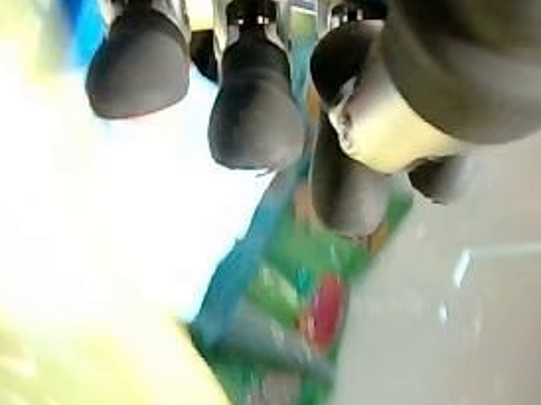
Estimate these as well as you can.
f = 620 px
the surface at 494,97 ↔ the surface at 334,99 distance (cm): 4.4
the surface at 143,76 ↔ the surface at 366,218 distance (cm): 5.6
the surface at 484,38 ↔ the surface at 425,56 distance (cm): 0.8
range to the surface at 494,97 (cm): 7.3
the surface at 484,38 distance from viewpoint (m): 0.067
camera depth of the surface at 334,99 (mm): 114
